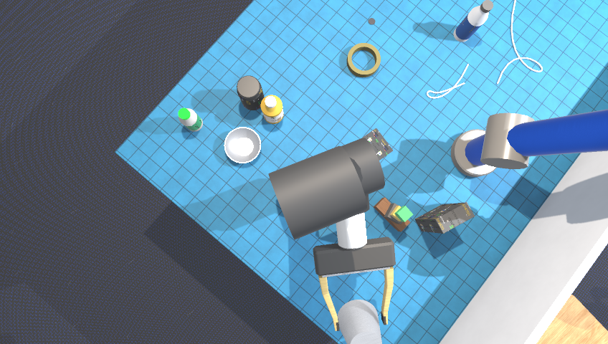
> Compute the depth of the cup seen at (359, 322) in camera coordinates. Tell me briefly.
It's roughly 74.7 centimetres from the lens.
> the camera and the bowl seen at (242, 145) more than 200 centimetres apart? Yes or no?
No
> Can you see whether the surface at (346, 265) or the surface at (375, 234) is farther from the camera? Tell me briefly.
the surface at (375, 234)
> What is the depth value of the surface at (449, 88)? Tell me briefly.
Maybe 116.6 centimetres.
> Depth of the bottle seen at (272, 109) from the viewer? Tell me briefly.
Roughly 104.1 centimetres from the viewpoint.
